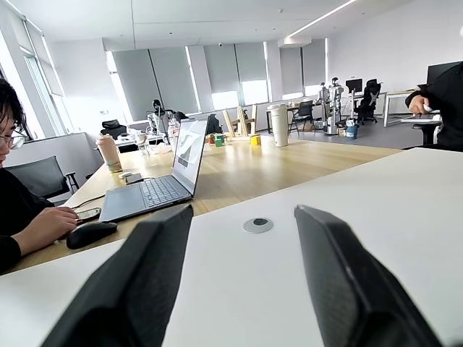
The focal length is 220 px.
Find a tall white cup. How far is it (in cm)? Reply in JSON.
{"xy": [278, 111], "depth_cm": 107.5}
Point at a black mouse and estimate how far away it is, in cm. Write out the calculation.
Position in the image: (89, 233)
Edge pixels: (87, 223), (94, 241)
Apparent size = sqrt((94 - 87)^2 + (241 - 223)^2) = 19 px
Real size ≈ 4.1 cm
Distance from the camera = focal length * real size / apparent size = 220 * 4.1 / 19 = 47.5 cm
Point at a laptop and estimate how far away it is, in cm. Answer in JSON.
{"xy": [148, 195], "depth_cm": 62.5}
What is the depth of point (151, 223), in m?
0.07
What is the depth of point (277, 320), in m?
0.23
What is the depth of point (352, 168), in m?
0.60
